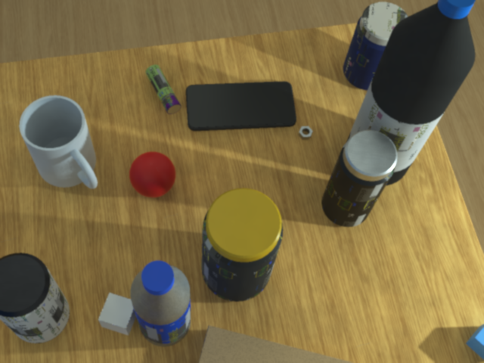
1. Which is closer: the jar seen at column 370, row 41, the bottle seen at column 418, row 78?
The bottle
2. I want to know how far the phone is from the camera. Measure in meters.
~0.896 m
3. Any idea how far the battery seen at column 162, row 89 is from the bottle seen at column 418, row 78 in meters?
~0.361 m
